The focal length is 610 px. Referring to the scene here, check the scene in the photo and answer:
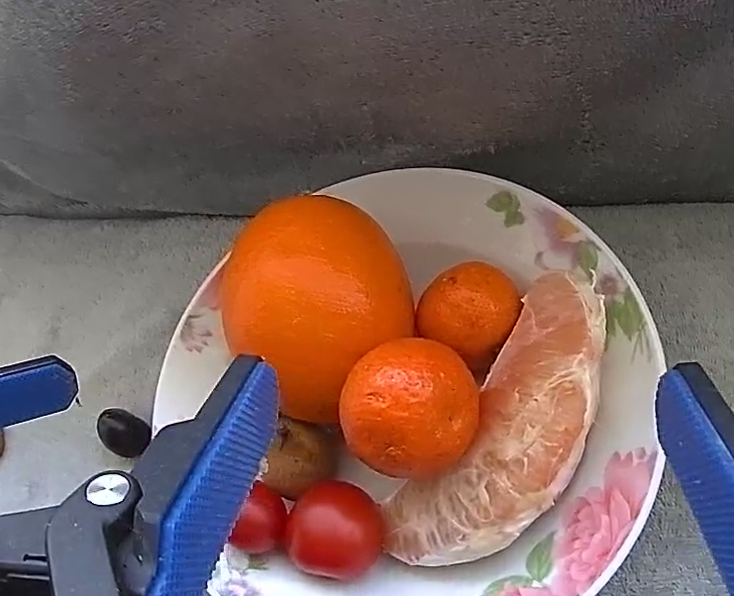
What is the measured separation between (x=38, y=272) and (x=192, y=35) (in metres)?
0.215

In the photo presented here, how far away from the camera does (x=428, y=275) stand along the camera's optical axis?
230mm

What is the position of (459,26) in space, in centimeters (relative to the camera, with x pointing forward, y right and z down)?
(16.3, 2.5, -7.9)

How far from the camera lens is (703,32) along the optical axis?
0.458 ft

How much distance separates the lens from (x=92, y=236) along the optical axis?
0.324m

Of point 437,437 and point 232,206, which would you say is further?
point 232,206

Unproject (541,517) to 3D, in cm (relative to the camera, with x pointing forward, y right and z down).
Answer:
(17.9, 5.2, 7.1)

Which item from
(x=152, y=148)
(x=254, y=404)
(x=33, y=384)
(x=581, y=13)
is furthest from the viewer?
(x=152, y=148)

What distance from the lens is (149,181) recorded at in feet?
0.909

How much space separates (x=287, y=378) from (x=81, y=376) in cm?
15.2

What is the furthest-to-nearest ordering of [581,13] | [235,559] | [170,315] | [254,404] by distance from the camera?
[170,315]
[235,559]
[581,13]
[254,404]

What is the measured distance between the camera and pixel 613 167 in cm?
21.1

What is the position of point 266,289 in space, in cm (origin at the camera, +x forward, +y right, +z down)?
(19.0, -3.1, -0.2)

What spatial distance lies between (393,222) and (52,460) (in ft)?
0.679

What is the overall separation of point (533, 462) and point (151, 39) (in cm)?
17.9

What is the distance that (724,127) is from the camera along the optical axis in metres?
0.173

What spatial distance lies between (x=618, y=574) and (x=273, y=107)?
20.5cm

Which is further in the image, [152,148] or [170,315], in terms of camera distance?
[170,315]

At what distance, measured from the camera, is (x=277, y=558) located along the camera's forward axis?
0.199 m

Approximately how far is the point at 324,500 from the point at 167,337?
124 mm

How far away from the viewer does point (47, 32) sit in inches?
6.96

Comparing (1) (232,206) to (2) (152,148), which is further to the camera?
(1) (232,206)

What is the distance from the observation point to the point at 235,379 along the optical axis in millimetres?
112
